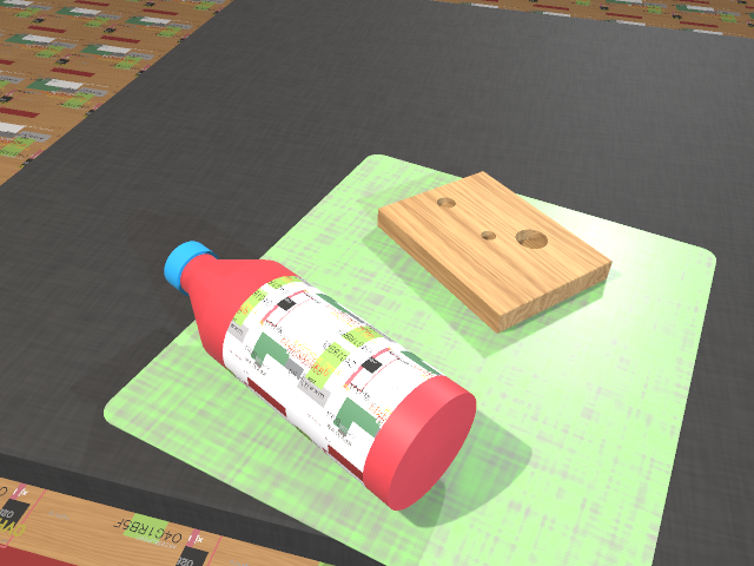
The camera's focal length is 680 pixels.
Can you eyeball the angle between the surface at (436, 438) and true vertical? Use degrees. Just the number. 0
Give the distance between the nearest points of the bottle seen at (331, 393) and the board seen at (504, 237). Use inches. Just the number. 3.2
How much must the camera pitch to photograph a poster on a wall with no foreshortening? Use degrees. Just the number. 41
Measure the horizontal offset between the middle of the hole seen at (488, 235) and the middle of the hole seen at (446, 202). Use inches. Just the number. 1.8
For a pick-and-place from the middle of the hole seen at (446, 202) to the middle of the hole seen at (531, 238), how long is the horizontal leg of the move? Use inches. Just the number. 2.7
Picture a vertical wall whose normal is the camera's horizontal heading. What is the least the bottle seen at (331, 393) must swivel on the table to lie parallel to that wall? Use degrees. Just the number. 43
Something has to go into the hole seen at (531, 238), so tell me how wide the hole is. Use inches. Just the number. 0.9
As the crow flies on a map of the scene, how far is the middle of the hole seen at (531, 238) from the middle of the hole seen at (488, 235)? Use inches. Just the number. 1.2
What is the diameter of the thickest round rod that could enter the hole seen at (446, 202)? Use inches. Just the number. 0.5
